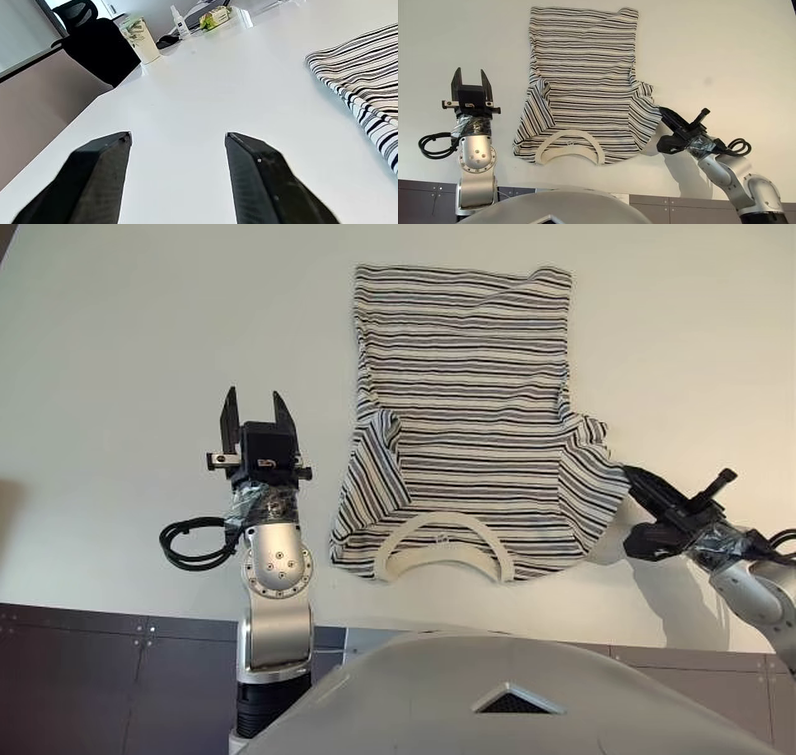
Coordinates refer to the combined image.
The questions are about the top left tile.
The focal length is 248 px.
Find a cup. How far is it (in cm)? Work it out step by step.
Pixel: (136, 31)
Edge pixels: (131, 45), (151, 35)
Span in pixels = √((151 − 131)² + (45 − 35)²) = 22 px
Physical span ≈ 7.5 cm
Depth = focal length × physical span ÷ span in pixels = 248 × 7.5 ÷ 22 = 84.5 cm
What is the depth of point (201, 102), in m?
0.422
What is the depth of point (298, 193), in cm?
6.1
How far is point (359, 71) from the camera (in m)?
0.272
